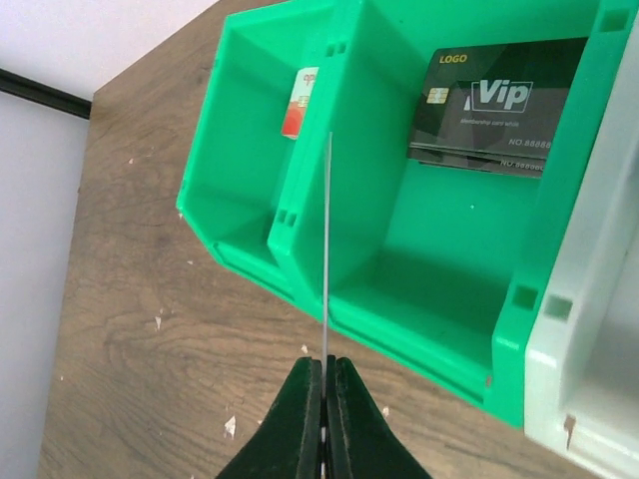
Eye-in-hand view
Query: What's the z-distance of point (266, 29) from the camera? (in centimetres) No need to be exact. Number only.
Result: 25
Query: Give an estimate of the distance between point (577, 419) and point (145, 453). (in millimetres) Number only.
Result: 433
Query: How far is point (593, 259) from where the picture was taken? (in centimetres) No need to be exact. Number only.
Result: 11
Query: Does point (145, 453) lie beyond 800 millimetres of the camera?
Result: no
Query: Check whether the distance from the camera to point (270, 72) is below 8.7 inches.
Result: no
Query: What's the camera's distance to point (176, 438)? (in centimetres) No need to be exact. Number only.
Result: 38
